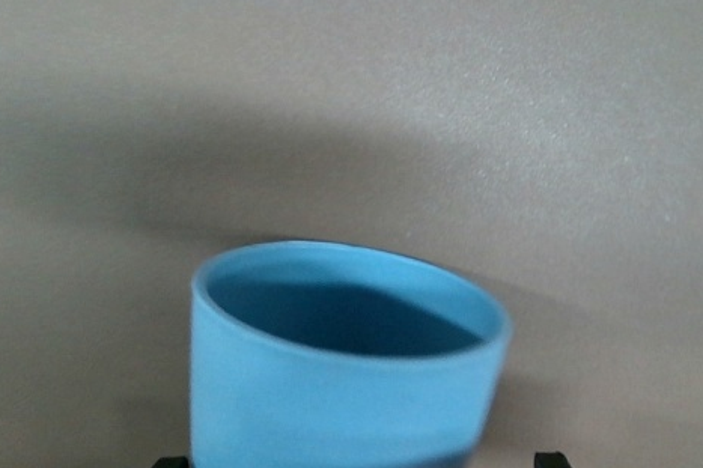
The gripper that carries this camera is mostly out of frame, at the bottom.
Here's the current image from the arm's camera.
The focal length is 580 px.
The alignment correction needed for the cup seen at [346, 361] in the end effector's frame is 0.00m to the left and 0.04m up.
